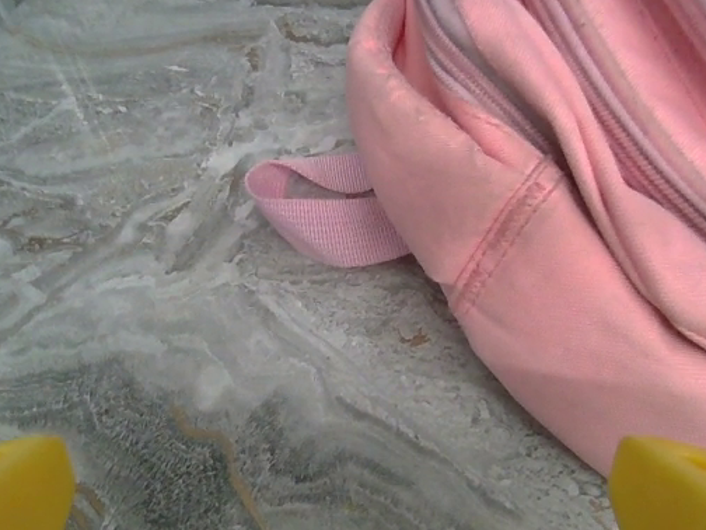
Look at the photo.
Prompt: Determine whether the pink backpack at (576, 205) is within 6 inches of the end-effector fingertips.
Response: Yes.

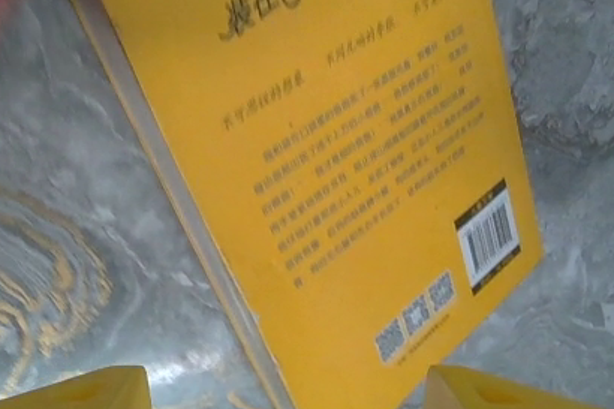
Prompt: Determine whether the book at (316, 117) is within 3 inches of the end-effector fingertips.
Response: No.

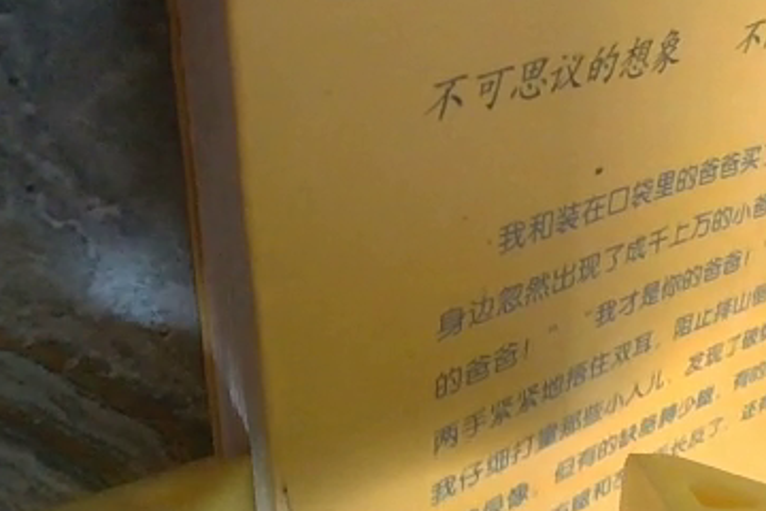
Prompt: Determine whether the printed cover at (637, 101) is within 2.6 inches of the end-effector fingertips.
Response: Yes.

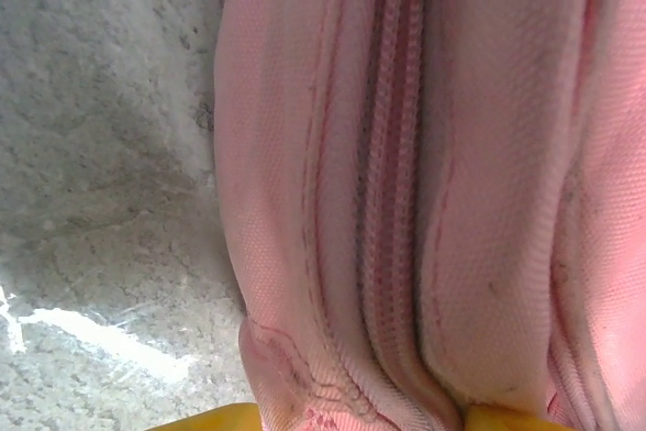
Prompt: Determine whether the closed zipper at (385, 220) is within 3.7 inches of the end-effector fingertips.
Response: Yes.

